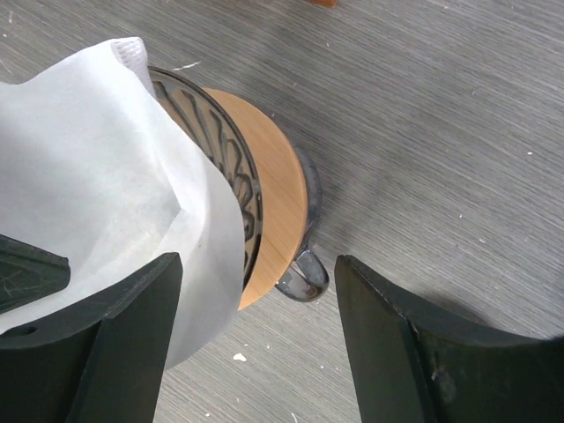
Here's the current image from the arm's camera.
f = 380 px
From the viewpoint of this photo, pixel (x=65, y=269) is 13.9 cm away.
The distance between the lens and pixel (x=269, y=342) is 30.6 cm.
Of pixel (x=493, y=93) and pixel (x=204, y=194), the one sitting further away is pixel (x=493, y=93).
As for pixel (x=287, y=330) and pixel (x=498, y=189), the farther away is pixel (x=287, y=330).
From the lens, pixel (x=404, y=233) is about 27.6 cm away.
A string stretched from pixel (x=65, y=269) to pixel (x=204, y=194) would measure 6.4 cm.
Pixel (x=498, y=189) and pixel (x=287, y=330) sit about 18.2 cm from each other.
